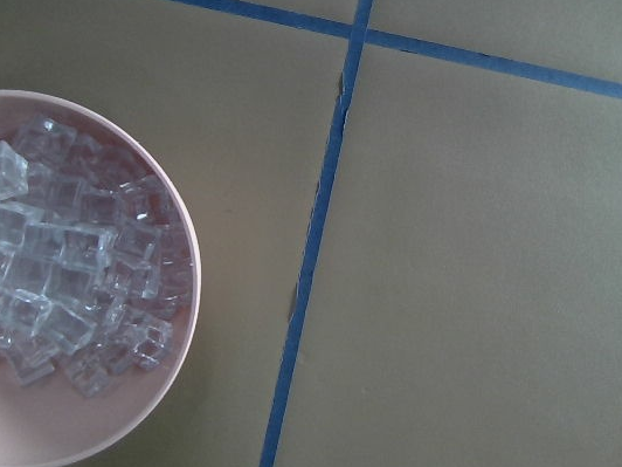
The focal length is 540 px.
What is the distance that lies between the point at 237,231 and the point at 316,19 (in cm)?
15.7

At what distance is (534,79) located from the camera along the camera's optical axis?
37.1 centimetres

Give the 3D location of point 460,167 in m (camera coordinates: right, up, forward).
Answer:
(0.105, 0.046, 0.376)

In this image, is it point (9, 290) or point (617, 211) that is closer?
point (9, 290)

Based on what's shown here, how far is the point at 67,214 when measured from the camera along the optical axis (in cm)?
32.6

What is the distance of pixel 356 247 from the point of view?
0.381 metres

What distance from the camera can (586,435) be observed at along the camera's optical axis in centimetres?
38.5

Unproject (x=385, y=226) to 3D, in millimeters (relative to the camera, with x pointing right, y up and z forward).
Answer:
(53, 5, 380)

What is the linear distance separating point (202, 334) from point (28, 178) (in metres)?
0.151

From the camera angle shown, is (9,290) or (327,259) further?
(327,259)

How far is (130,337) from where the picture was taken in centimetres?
33.4

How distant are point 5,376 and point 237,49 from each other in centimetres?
26.0

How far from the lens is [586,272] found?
14.89 inches

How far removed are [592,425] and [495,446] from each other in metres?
0.072

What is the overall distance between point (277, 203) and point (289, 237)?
0.083 ft

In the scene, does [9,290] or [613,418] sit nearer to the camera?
[9,290]

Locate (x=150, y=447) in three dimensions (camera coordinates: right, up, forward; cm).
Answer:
(-11.4, -15.1, 39.3)

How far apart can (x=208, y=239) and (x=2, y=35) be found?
0.657ft

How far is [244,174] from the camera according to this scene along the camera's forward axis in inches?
14.96

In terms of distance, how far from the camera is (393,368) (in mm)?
386

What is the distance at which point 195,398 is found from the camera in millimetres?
390
